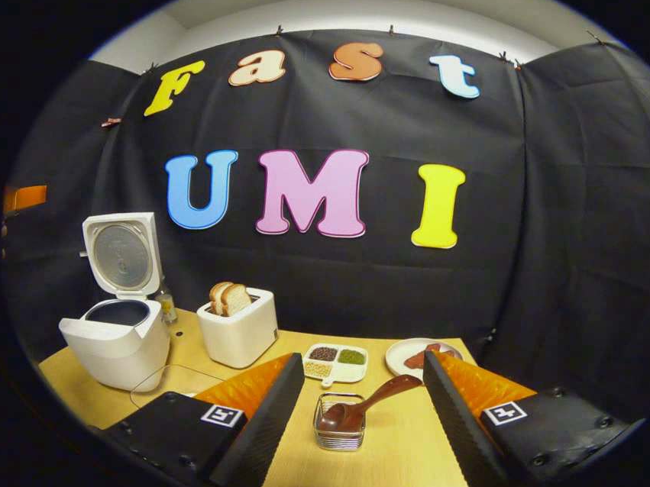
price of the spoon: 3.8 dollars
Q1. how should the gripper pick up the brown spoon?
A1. grip it by the handle and lift it gently so the wire basket doesn't tip over.

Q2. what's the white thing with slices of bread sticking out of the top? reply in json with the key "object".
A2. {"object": "toaster"}

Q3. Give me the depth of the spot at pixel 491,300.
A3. 73.2 cm

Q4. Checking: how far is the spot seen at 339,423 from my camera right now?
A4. 27.3 cm

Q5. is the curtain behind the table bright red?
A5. no, the curtain is black.

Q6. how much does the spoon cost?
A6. the spoon costs 3.8 dollars.

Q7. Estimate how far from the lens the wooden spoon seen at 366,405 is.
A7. 27.8 cm

